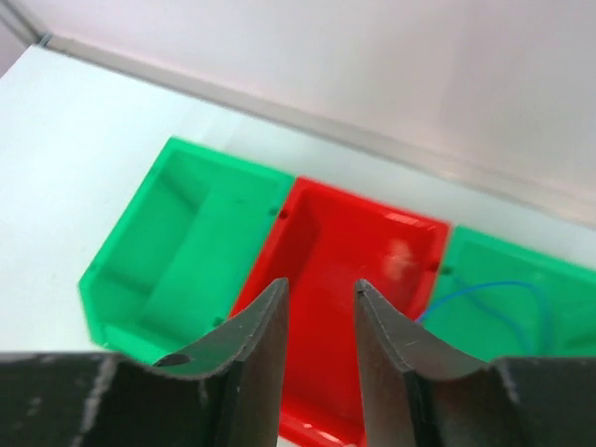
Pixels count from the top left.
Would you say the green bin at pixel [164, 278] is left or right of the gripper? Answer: Left
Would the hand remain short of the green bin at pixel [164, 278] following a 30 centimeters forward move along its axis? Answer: No
